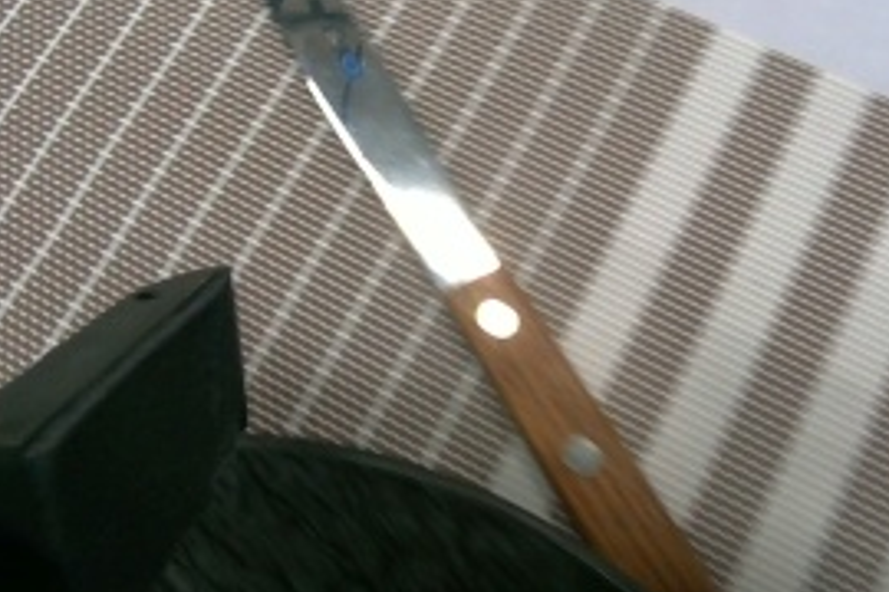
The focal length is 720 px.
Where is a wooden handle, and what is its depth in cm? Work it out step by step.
Pixel: (627, 524)
Edges: (561, 491), (627, 448)
Apparent size = √((627 − 561)² + (491 − 448)²) = 79 px
Real size ≈ 1.4 cm
Depth = focal length × real size ÷ apparent size = 720 × 1.4 ÷ 79 = 12.8 cm
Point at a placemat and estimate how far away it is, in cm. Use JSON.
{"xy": [732, 208], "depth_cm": 13.8}
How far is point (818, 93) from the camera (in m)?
0.14
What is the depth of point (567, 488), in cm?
12.3
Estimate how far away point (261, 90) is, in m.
0.15
